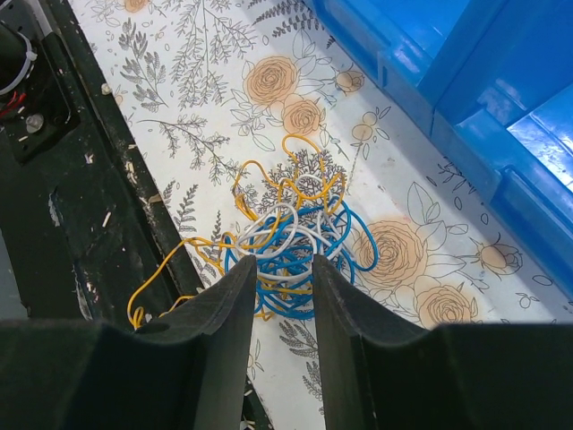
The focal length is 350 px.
Input: How far back from the lens is point (153, 14)?
1) 14.2 cm
2) 30.7 cm
3) 6.6 cm
Output: 2
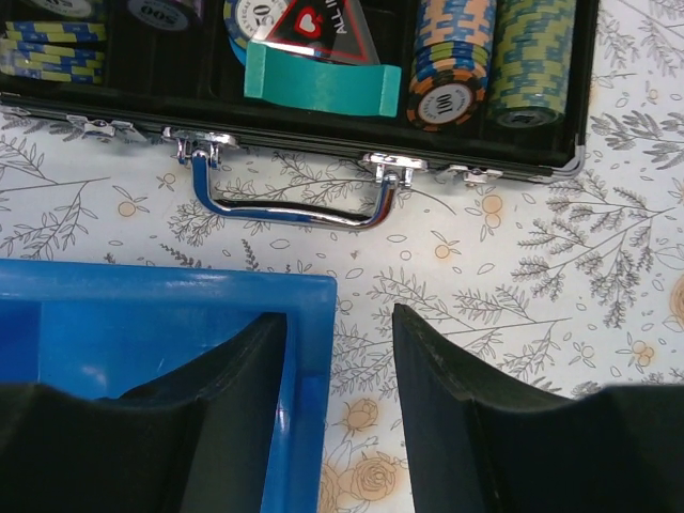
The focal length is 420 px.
Input: How far back from the lens is point (622, 352)?
1) 26.7 cm
2) 17.4 cm
3) 41.0 cm
4) 62.8 cm
Output: 1
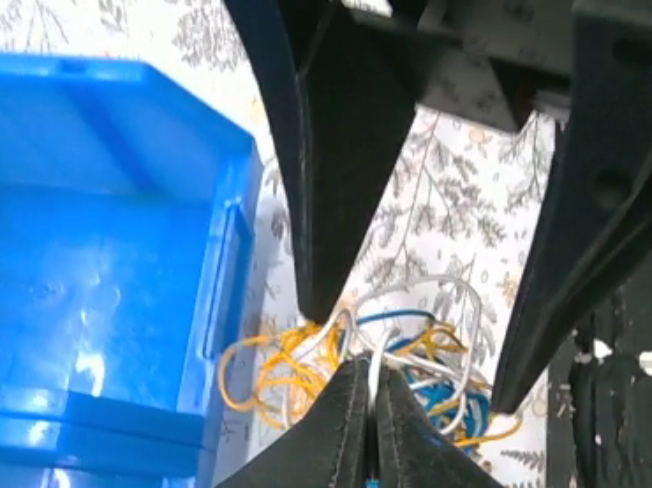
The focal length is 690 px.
Input: How far back from the lens is point (647, 483)?
1) 32.6 cm
2) 62.2 cm
Output: 1
